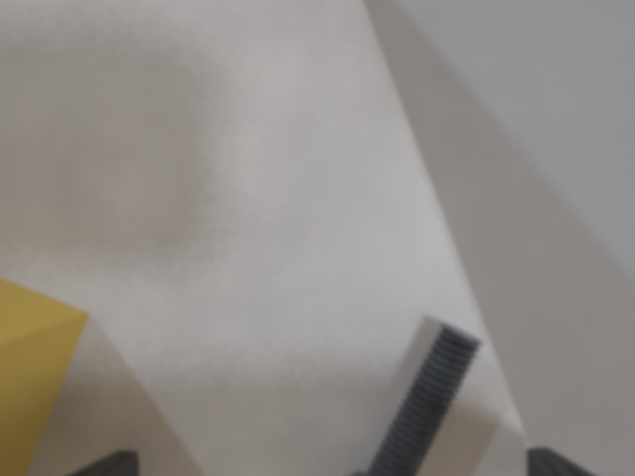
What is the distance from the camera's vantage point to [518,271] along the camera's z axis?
0.760 m

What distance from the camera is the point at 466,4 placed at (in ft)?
2.477

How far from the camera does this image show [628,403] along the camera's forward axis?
29.75 inches

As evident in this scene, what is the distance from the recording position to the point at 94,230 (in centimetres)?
14.2

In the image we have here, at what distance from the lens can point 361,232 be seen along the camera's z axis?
139 mm

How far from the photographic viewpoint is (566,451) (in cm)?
76.2

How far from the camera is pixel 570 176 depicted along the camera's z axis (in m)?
0.753
